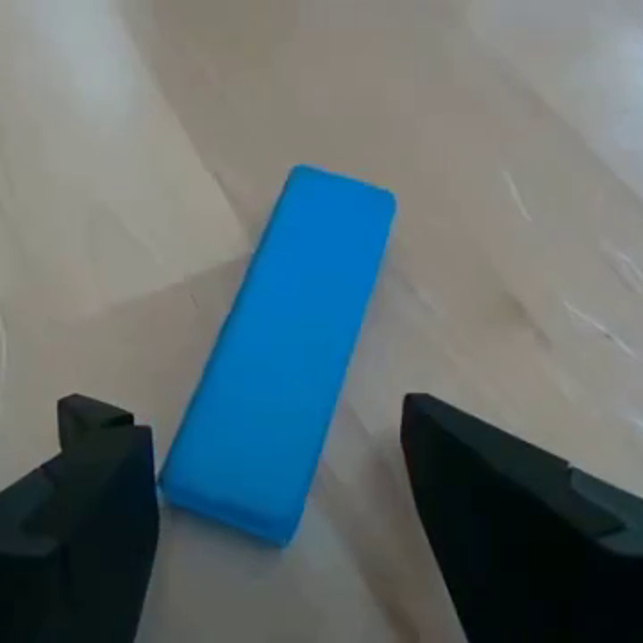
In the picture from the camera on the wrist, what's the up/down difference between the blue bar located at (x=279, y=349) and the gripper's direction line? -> up: 1.4 centimeters
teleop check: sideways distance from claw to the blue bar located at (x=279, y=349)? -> left: 0.4 centimeters
